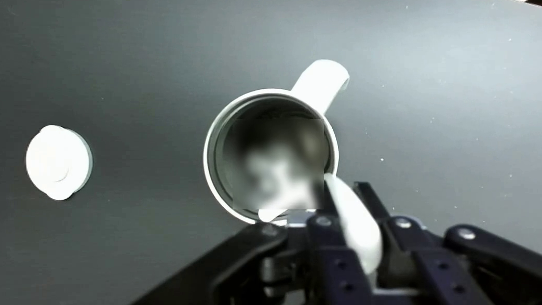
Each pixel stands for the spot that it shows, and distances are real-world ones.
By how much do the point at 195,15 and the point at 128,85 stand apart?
0.125 metres

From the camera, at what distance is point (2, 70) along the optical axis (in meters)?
0.522

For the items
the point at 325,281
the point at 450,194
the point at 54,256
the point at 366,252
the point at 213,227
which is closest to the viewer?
the point at 325,281

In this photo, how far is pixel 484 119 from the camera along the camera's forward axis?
441mm

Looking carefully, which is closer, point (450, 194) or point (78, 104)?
point (450, 194)

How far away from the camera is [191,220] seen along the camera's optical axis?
0.491m

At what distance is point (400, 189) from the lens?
456mm

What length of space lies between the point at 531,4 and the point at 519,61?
0.209ft

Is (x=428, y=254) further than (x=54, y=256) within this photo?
No

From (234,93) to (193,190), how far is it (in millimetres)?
135

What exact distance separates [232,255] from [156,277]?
0.440 meters

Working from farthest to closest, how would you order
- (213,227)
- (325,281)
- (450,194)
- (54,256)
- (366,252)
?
(54,256)
(213,227)
(450,194)
(366,252)
(325,281)

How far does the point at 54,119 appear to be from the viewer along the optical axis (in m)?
0.513

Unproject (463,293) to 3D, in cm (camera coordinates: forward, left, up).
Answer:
(8.5, -4.4, -3.2)

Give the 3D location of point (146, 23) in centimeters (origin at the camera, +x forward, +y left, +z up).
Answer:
(49.2, 15.8, 16.4)

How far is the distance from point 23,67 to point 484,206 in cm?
61.3

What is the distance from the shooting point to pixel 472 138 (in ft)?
1.454

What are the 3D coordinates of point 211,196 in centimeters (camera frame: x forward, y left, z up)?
(48.6, 7.7, -5.6)

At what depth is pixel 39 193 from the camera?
0.520m

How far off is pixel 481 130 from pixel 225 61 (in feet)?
1.037

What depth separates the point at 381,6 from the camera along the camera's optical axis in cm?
45.2

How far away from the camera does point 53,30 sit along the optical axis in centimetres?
51.0
